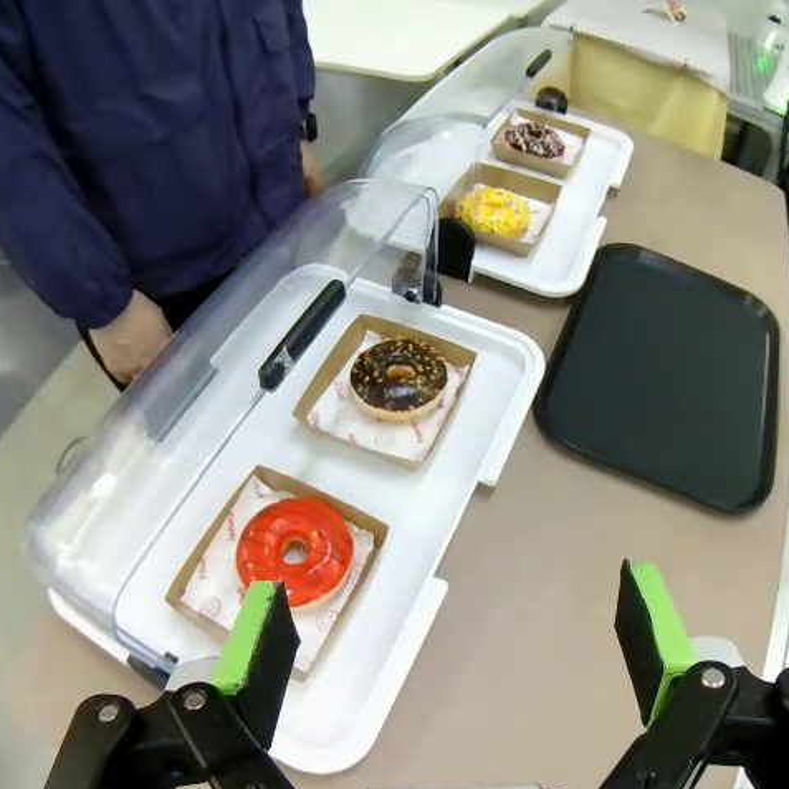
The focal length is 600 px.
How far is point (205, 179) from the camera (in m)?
0.61
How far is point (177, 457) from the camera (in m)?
0.55
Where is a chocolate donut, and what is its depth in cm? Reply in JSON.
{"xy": [399, 376], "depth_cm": 57.5}
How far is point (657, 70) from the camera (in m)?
1.10
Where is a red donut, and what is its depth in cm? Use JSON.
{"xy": [306, 528], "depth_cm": 47.5}
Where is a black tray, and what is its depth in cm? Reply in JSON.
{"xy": [660, 389], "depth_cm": 61.2}
